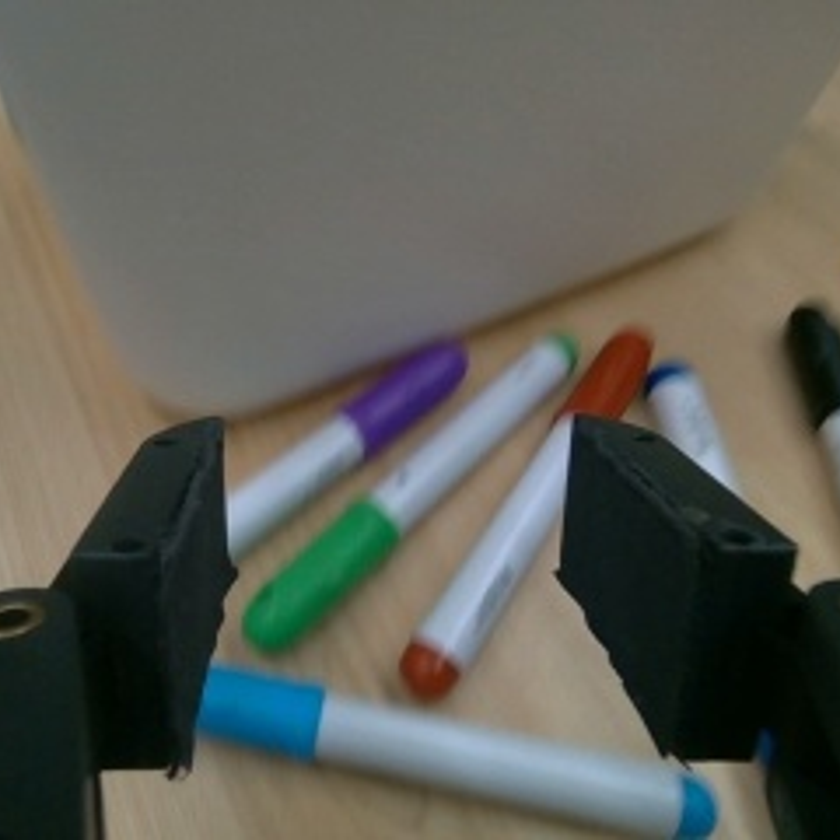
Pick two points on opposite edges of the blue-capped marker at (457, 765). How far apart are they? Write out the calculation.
Physical span ≈ 1.5 cm
Opposite edges: (451, 793), (467, 725)
Span in pixels = √((467 − 451)² + (793 − 725)²) = 70 px
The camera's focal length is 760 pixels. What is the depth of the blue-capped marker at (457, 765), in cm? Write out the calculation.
Depth = focal length × physical span / span in pixels = 760 × 1.5 / 70 = 16.3 cm
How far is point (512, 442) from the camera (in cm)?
23.3
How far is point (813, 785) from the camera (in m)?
0.064
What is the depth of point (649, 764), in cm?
18.2
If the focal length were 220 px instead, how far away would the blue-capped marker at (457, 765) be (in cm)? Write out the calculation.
Depth = focal length × physical span / span in pixels = 220 × 1.5 / 70 = 4.7 cm
